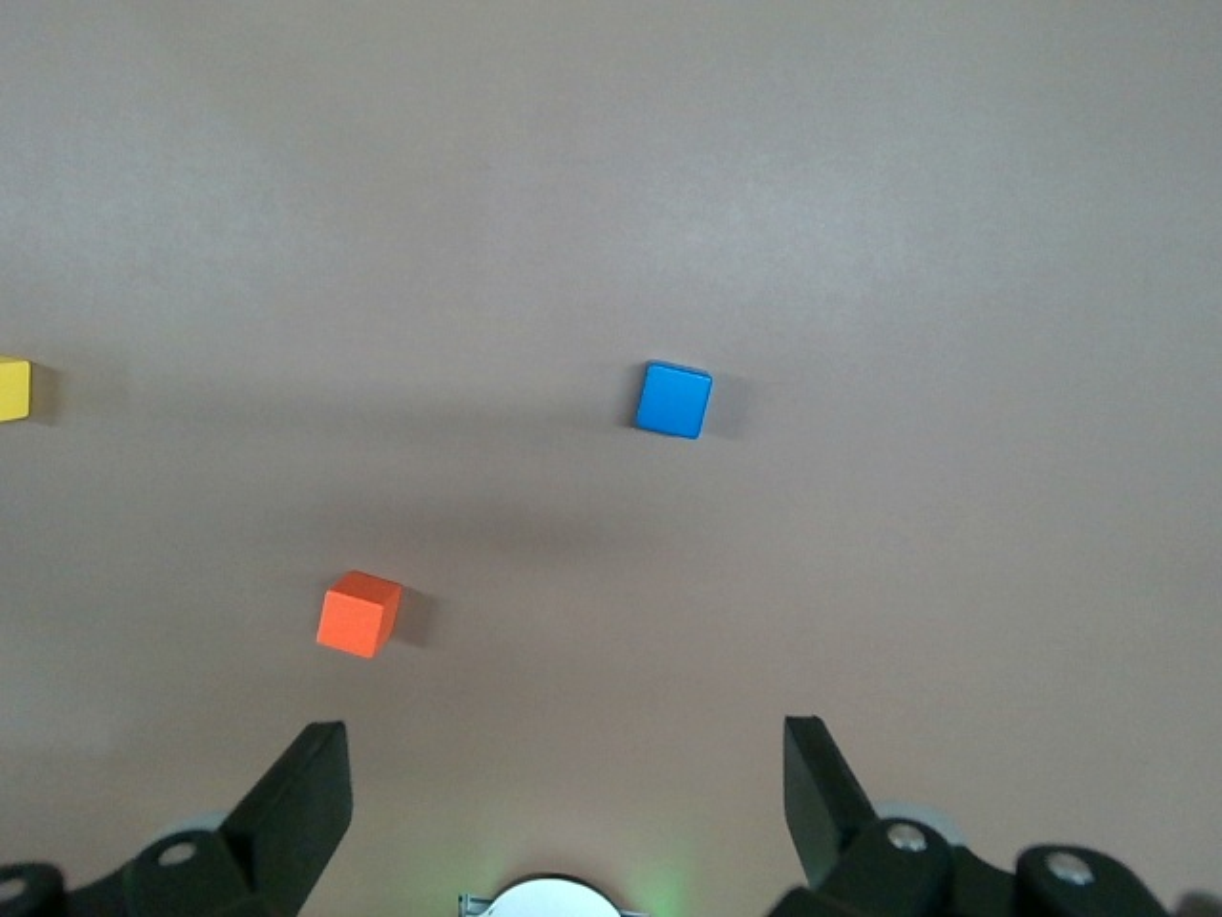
I'd like the distance from the camera to the yellow block seen at (14, 371). Give it in inches. No need to be exact. Number only. 24
What does the red block seen at (363, 602) measure across in inches? No need to be exact. Number only. 2
Could you tell me the width of the blue block seen at (676, 392) in inches? No need to be exact. Number only. 2
Please estimate how far the yellow block seen at (14, 371) lies from the blue block seen at (676, 392). Give it in inches. No need to be exact. Number only. 22
How far into the scene is the blue block seen at (676, 392), counting from the camera in inches? No need to be exact. Number only. 22
From where this photo was taken, how far away is the red block seen at (363, 602) in inches? No need to be exact. Number only. 24
